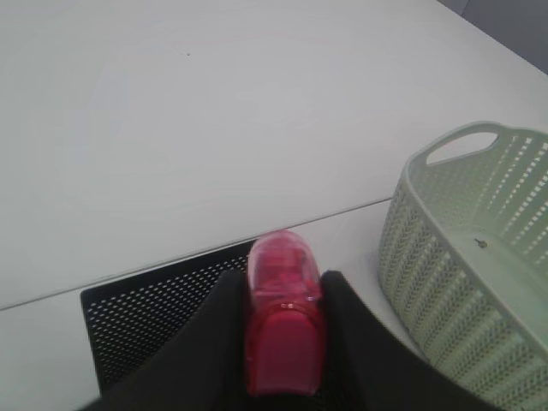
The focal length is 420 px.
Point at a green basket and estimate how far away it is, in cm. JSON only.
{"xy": [463, 271], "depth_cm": 20.3}
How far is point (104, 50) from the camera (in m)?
0.451
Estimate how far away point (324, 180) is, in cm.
36.5
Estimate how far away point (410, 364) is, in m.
0.074
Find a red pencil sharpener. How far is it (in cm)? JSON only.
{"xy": [286, 325], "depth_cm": 9.3}
